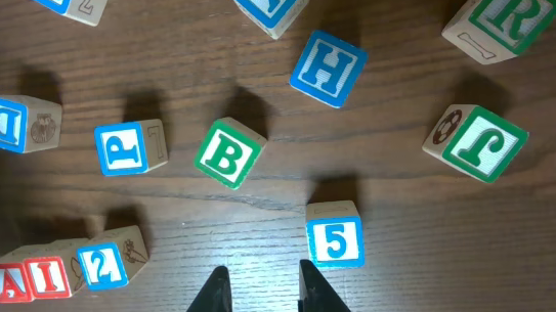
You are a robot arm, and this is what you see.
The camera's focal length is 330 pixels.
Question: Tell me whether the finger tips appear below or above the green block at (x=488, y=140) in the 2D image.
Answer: The finger tips appear below the green block at (x=488, y=140) in the 2D image.

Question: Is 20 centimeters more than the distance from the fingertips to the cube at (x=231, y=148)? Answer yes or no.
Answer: yes

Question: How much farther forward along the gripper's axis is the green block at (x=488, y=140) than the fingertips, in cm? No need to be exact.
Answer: About 8 centimeters along the axis.

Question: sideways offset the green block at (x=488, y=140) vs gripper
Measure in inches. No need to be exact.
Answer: 5 inches to the right or so.

